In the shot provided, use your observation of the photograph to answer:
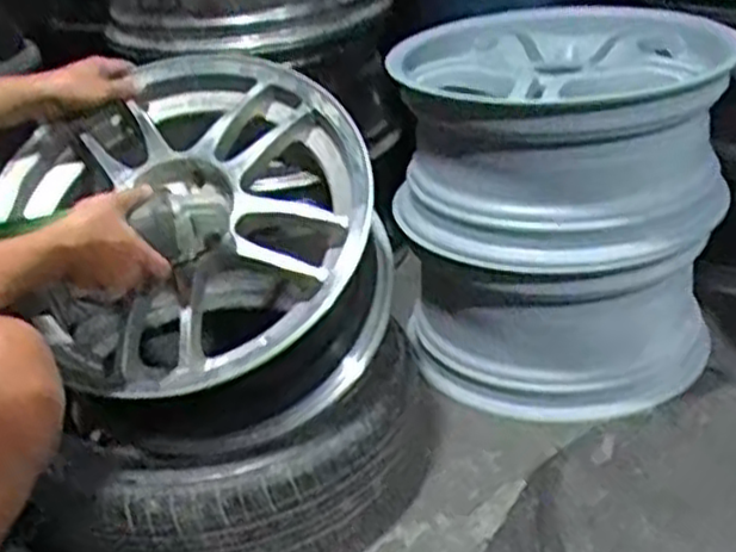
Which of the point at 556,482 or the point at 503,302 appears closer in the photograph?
the point at 556,482

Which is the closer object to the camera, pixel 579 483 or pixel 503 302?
pixel 579 483

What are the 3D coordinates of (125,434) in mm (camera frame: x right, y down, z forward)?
(-281, 184, 1020)

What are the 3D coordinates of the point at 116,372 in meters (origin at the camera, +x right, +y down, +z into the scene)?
(-0.267, 0.102, 0.931)

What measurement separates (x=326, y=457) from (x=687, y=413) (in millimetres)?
519

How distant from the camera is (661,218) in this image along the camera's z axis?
1.172m

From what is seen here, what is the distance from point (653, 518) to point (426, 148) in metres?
0.559

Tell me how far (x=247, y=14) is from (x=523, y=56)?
17.92 inches

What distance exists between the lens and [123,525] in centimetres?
95.9

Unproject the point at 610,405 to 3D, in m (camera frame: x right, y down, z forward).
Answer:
(0.332, 0.178, 1.197)

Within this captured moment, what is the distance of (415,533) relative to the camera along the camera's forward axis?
1.031 meters

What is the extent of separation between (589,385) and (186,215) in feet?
2.007

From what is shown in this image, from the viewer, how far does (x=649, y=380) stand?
121.4 centimetres

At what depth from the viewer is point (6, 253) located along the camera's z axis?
2.554 ft

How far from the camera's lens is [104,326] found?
1.372m

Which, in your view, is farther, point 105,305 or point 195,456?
point 105,305

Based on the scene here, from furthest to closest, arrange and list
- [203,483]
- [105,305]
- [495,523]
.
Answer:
1. [105,305]
2. [495,523]
3. [203,483]

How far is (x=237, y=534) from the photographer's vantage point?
3.087 feet

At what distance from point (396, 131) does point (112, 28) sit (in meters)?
0.532

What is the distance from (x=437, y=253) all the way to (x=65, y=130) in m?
0.541

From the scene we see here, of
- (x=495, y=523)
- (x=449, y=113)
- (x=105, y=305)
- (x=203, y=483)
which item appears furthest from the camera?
(x=105, y=305)

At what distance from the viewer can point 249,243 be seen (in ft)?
3.301

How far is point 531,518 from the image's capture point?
40.44 inches
